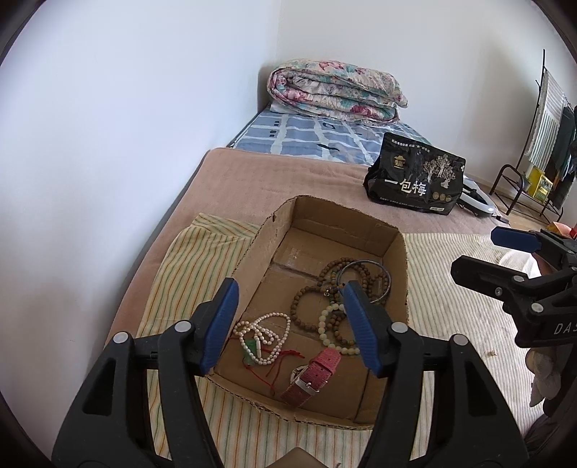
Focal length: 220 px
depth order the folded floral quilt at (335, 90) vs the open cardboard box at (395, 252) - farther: folded floral quilt
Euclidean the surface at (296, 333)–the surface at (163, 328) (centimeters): 15.3
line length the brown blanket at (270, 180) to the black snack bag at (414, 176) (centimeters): 31.5
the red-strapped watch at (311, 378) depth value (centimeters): 14.2
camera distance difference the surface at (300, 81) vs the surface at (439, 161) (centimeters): 52.1
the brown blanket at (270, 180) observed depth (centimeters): 46.9
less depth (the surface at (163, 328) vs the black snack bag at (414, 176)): surface at (163, 328)
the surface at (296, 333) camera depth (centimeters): 22.5
